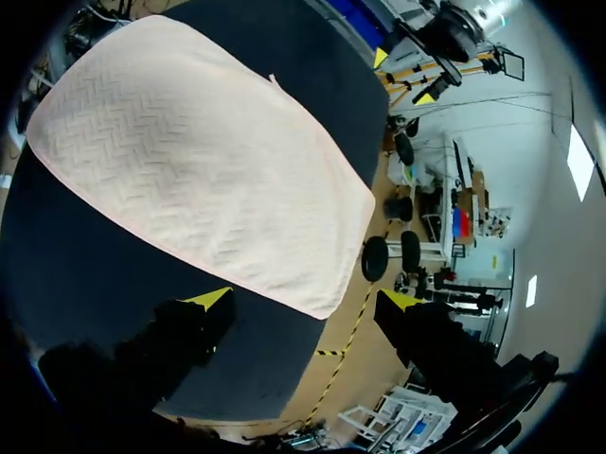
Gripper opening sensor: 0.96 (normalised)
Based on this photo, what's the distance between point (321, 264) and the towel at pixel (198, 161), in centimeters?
It's about 27.6 cm.
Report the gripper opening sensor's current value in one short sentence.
The gripper opening sensor reads 0.96 (normalised).
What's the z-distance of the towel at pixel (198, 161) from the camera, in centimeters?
23.4 cm from the camera.
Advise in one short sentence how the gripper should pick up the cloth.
Pinch it gently by an edge or corner and lift slowly so that it doesn't bunch up.
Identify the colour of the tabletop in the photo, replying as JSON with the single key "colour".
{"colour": "black"}
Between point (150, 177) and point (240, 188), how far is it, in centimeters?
About 13.3 cm, straight-line.
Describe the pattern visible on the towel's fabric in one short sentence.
The fabric has a woven-looking zigzag, herringbone-like pattern.
